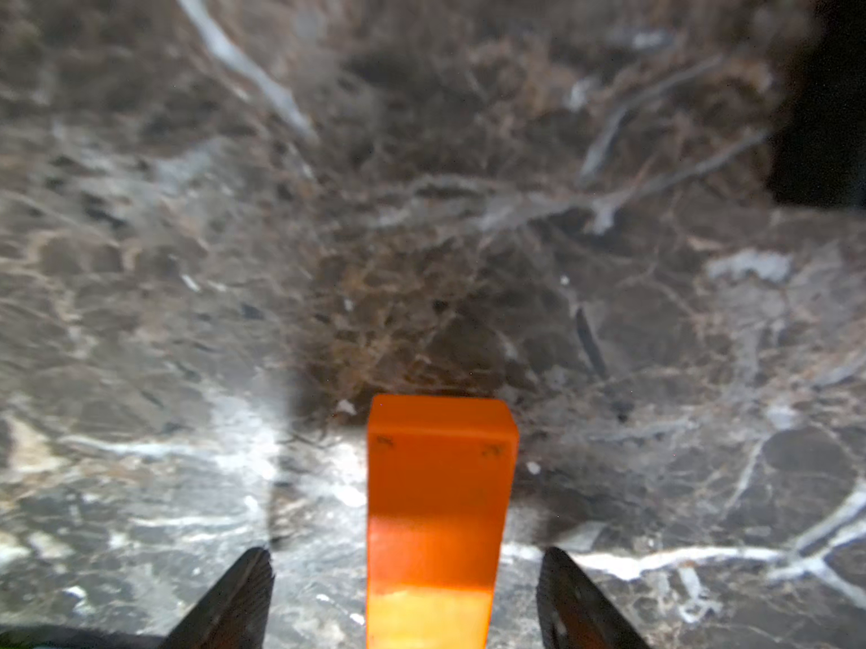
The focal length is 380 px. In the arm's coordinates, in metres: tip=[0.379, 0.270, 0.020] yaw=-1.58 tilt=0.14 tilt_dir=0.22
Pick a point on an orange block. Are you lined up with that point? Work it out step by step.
Orange block: at (438, 514)
Spot straight below the gripper: (403, 562)
Offset right in the image ≈ 0.008 m
Offset up in the image ≈ 0.023 m
Image right, in the arm's axes = (cos(yaw), sin(yaw)) = (cos(-1.58), sin(-1.58)) = (-0.009, -1.000)
Image up, in the arm's axes = (-sin(yaw), cos(yaw)) = (1.000, -0.009)
Move = offset right · image right + offset up · image up = 0.008 · (-0.009, -1.000) + 0.023 · (1.000, -0.009) = (0.023, -0.008) m
Target = tip + move = (0.379, 0.270) + (0.023, -0.008) = (0.402, 0.262) m
Distance to move = √(0.023² + (-0.008)²) = 0.024 m
Lined up (within 0.02 m)? 0.024 ≥ 0.02, so no
